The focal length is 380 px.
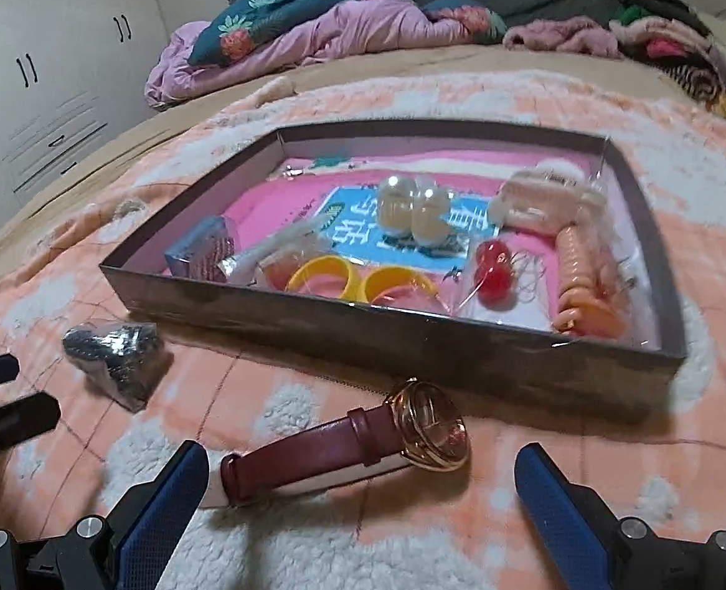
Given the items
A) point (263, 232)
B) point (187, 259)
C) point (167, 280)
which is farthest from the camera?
point (263, 232)

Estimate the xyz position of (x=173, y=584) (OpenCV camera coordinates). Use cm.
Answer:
(-7.2, 10.5, 9.9)

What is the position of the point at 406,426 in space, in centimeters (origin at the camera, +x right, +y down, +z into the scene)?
(1.3, 3.9, 11.0)

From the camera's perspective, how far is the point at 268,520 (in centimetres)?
11.8

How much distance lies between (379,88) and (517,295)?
22.39 inches

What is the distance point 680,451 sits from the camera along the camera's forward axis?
0.096 metres

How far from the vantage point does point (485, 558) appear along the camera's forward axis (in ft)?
0.313

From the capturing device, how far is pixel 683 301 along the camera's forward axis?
0.479ft

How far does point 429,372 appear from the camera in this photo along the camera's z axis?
0.141 m

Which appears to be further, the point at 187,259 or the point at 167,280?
the point at 187,259

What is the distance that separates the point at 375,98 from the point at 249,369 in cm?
51.0

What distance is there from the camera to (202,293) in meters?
0.166

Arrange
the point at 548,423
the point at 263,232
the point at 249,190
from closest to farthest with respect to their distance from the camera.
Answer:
the point at 548,423, the point at 263,232, the point at 249,190

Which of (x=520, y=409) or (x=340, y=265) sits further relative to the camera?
(x=340, y=265)

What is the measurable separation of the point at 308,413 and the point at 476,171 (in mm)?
226

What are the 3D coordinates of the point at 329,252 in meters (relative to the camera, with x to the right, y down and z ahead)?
(-0.019, -0.024, 0.212)

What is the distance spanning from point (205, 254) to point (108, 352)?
8.0cm

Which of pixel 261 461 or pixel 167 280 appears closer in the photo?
pixel 261 461

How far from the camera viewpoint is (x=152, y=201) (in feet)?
1.167

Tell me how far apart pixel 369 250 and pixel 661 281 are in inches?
6.01

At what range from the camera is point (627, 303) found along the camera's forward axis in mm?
126

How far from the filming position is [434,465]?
0.350 ft

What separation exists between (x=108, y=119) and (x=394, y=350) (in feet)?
8.854
